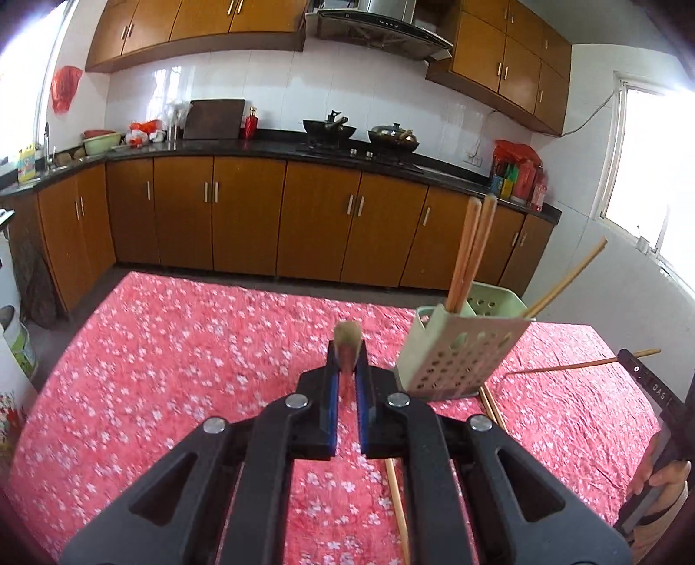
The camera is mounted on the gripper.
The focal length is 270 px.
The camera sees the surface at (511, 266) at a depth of 5.8 ft.
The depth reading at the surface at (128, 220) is 4.0 ft.
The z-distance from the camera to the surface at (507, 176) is 5.9 ft.
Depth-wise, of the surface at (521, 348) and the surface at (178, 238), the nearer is the surface at (521, 348).
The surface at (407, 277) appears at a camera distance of 5.6 ft.
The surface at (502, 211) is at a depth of 4.9 ft.
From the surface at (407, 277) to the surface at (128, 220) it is 6.1 ft.
